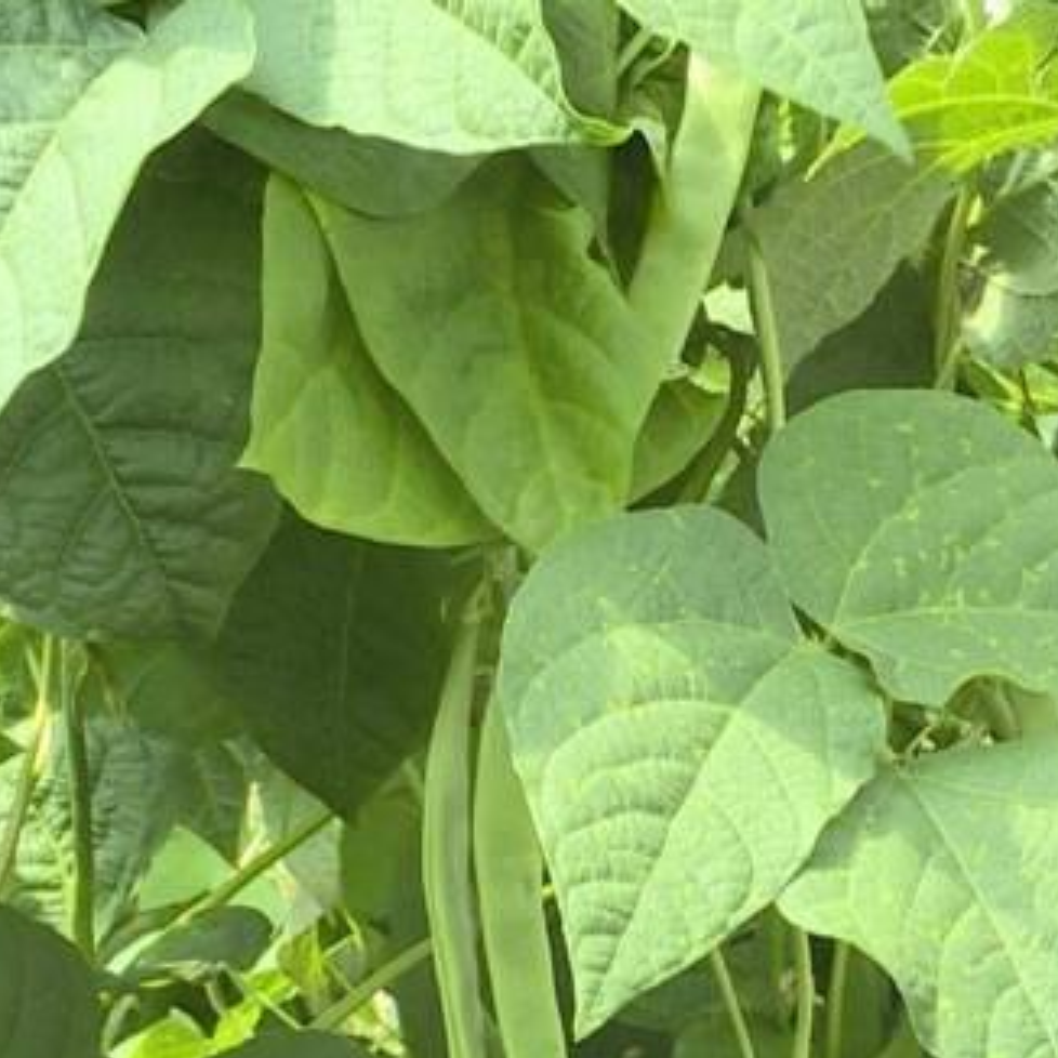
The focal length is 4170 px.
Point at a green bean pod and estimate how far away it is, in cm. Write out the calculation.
Position in the image: (686, 225)
Edges: (627, 475), (728, 73)
Size in pixels = sqrt((728 - 627)**2 + (475 - 73)**2) = 414 px
Actual size ~ 11.2 cm
Distance = focal length * actual size / size in pixels = 4170 * 11.2 / 414 = 112.8 cm
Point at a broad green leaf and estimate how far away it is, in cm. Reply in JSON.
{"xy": [981, 559], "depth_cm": 113.3}
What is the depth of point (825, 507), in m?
1.13
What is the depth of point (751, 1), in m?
1.03
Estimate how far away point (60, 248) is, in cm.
100.5
